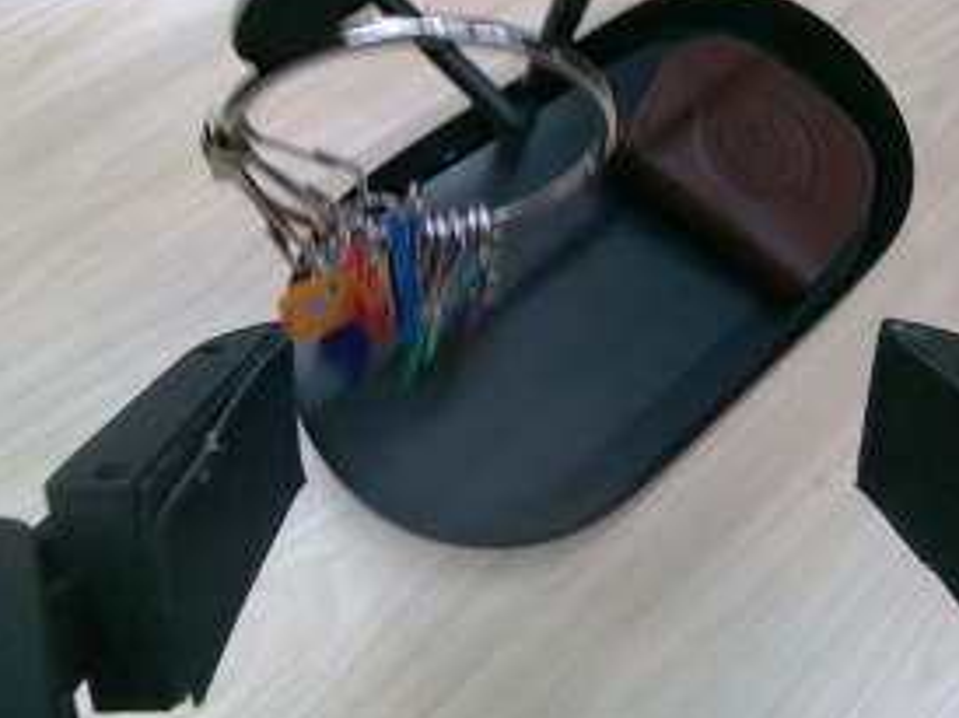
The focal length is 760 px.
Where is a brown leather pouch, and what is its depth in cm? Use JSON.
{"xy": [747, 155], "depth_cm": 31.3}
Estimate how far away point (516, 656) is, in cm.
26.9
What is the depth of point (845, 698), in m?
0.285
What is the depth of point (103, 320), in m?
0.280
